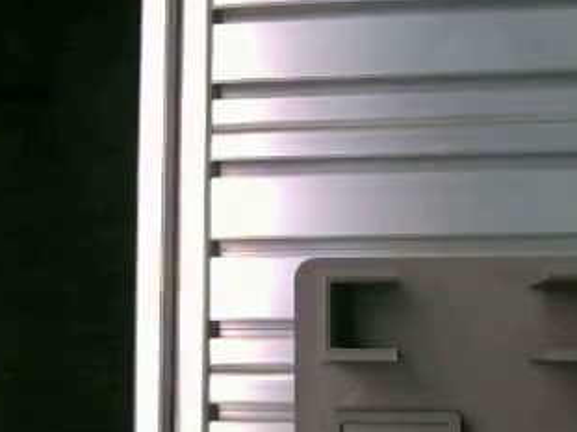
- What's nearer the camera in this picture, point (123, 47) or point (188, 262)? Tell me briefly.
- Point (188, 262) is the nearer one.
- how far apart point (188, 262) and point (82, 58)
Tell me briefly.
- 1089 millimeters
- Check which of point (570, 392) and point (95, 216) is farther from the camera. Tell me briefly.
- Point (95, 216) is further away.
